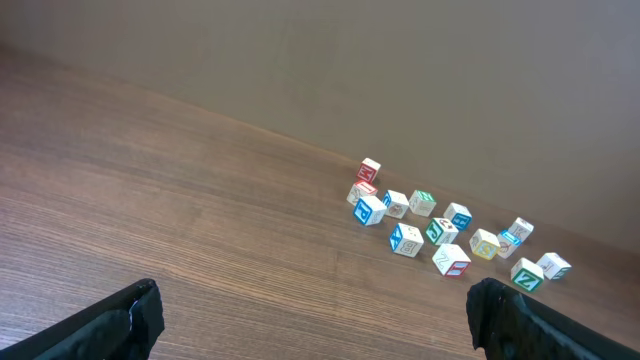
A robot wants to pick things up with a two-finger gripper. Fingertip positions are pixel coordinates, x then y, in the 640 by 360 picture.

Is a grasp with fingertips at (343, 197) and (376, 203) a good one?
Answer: Yes

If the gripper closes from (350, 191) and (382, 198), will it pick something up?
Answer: No

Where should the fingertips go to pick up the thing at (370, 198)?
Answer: [[348, 189], [382, 226]]

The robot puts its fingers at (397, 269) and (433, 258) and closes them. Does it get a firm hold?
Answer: No

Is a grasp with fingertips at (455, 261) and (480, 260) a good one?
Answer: No

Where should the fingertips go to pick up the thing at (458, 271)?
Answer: [[428, 251], [468, 280]]

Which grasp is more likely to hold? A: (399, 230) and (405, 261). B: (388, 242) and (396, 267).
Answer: A

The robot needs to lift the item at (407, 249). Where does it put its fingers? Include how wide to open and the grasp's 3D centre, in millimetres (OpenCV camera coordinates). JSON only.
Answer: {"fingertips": [[381, 243], [426, 253]], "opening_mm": 68, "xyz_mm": [110, 90, 431]}

